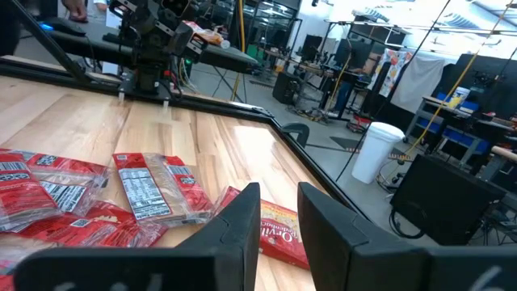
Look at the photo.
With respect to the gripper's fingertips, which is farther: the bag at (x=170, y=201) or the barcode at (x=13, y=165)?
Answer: The barcode
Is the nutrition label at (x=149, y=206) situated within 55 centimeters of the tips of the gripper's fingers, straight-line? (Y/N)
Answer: Y
